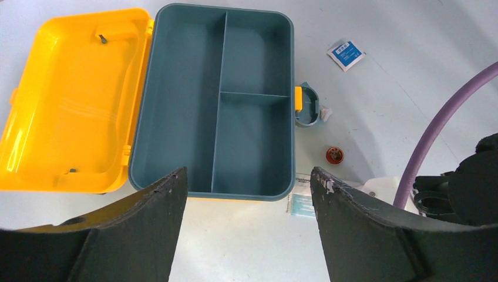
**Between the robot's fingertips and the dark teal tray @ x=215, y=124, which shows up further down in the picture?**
the robot's fingertips

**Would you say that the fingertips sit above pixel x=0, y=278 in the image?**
yes

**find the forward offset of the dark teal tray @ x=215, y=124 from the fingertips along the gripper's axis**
approximately 10 centimetres

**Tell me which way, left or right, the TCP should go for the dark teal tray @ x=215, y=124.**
left

